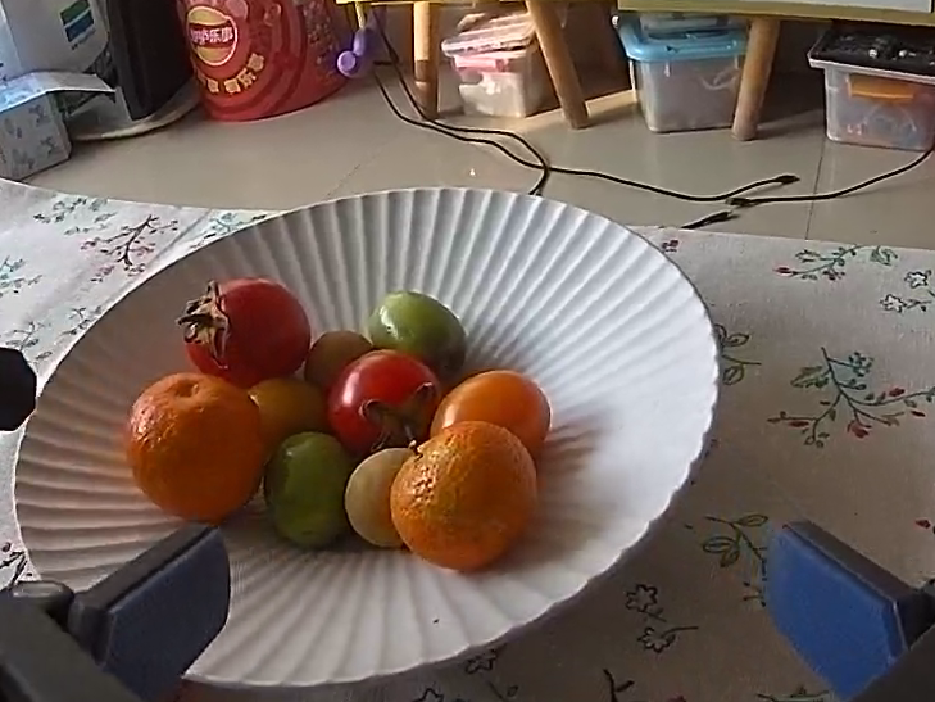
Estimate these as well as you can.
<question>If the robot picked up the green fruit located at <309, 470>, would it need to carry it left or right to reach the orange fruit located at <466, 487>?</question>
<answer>right</answer>
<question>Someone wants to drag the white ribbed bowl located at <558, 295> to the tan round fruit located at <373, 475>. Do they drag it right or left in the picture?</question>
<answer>left</answer>
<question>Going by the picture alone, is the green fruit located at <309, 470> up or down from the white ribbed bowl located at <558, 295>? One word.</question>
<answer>down</answer>
